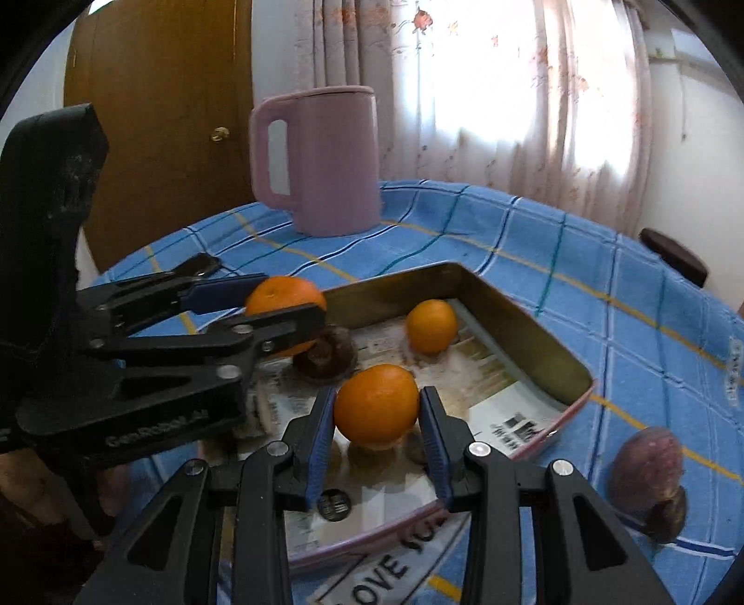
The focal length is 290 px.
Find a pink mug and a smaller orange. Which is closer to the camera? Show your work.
Pink mug: pixel (331, 124), depth ≈ 29.6 cm
Smaller orange: pixel (432, 320), depth ≈ 18.8 cm
Comparison: 18.8 < 29.6
Answer: smaller orange
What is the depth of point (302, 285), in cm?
14.5
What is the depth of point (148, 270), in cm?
30.5
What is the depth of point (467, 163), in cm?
100.9
